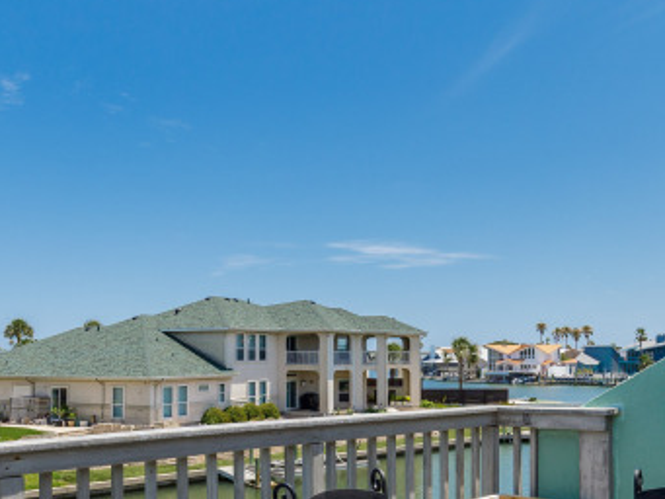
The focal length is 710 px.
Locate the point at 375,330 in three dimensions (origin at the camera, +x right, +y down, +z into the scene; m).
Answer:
(1.93, 3.95, 32.43)

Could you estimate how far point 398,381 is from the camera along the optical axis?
115 ft

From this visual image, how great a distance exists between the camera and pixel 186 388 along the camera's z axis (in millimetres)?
26471

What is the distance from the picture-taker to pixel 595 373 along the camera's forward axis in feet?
181

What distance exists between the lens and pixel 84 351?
28.4 m

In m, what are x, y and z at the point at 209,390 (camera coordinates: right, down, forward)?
(-4.93, 5.80, 27.61)

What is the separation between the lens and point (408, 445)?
3.23m

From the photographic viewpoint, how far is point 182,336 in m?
30.2

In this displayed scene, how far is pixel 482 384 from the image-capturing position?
149ft

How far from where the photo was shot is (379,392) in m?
32.6

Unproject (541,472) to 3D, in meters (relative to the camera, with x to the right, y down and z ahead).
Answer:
(1.18, 1.29, 3.93)

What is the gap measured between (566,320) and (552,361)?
7254 mm

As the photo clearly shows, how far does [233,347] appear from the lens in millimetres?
29114
